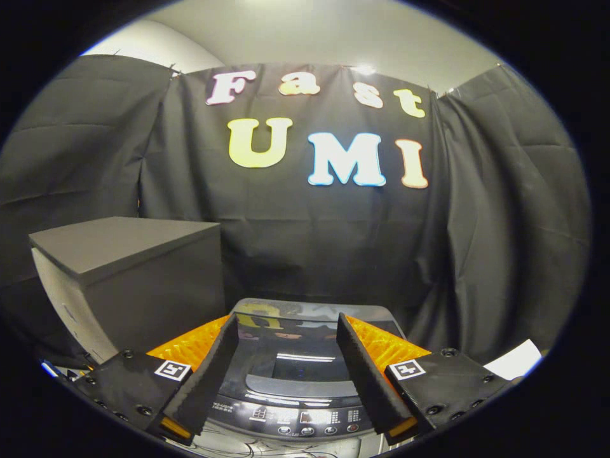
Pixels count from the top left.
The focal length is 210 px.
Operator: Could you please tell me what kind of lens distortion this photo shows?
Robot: Wide-angle fisheye distortion
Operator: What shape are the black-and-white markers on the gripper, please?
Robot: Square
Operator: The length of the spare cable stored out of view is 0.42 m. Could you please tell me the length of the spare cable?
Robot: The spare cable is 0.42 m long.
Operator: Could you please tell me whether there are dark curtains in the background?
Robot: Yes, dark curtains hang in the background.
Operator: The dark box located at <133, 280> from the spot located at <323, 242>, distance, in centimetres? Just the number.
Robot: 82.9
Operator: How far back from the lens is the spot at <431, 232>, in centimetres? Just the number.
Robot: 97.6
